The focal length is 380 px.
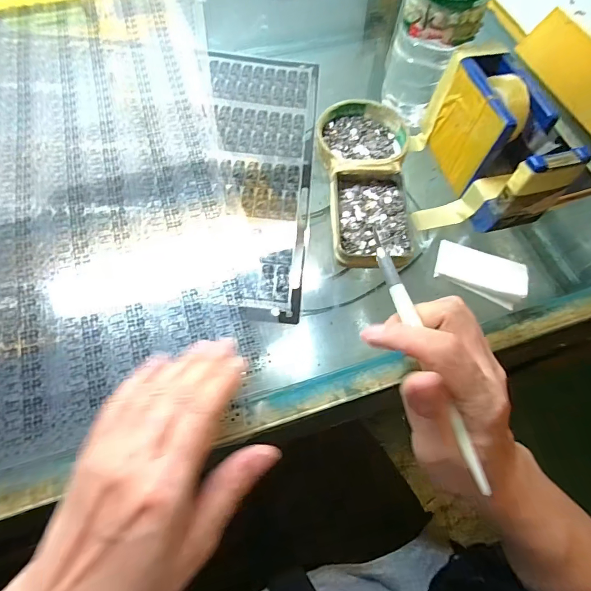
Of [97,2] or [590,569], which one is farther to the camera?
[97,2]

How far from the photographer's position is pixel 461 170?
322 mm

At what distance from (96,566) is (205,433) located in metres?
0.071

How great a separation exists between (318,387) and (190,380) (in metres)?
0.092

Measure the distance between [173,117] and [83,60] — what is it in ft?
0.432

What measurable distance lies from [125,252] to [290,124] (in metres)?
0.196

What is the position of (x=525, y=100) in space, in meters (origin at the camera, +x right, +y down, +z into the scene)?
(0.165, -0.140, 0.273)

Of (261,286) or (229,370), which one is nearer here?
(229,370)

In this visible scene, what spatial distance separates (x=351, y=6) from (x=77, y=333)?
2.116ft

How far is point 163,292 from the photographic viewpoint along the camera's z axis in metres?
0.279

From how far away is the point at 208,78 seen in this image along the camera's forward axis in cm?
38.7

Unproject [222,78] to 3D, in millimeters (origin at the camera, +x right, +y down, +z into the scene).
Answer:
(-75, -223, 389)

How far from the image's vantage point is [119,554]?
6.58 inches

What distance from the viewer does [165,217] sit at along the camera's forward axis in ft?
1.000

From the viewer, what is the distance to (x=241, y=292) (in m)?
0.283

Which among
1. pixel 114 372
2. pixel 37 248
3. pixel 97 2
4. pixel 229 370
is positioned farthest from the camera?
pixel 97 2

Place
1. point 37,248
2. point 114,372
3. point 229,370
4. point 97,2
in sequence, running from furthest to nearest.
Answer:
1. point 97,2
2. point 37,248
3. point 114,372
4. point 229,370

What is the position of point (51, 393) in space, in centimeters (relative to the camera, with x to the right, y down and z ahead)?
(-16.1, 6.5, 24.9)

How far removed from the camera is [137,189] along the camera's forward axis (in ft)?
1.034

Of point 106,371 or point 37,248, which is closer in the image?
point 106,371

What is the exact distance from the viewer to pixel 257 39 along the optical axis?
61.7 centimetres

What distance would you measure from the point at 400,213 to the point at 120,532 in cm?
28.3

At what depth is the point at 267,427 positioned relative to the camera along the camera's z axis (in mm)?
251
